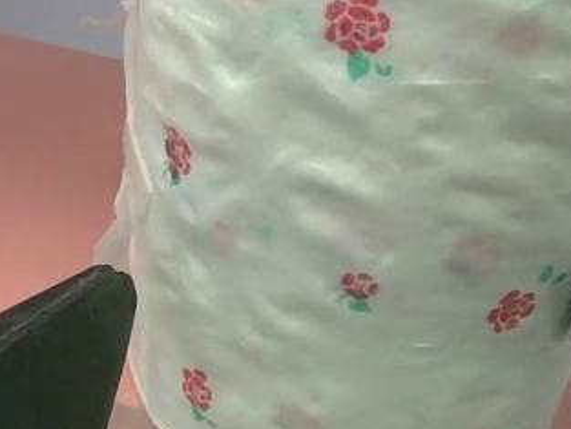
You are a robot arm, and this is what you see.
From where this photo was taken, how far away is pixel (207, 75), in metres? Approximately 0.120m
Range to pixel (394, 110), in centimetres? Approximately 10.9cm
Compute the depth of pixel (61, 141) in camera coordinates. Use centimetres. Approximately 28.0cm
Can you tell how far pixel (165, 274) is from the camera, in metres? Approximately 0.144m
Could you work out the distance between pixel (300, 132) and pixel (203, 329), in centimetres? Approximately 4.5cm
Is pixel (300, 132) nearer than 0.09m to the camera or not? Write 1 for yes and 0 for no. 0
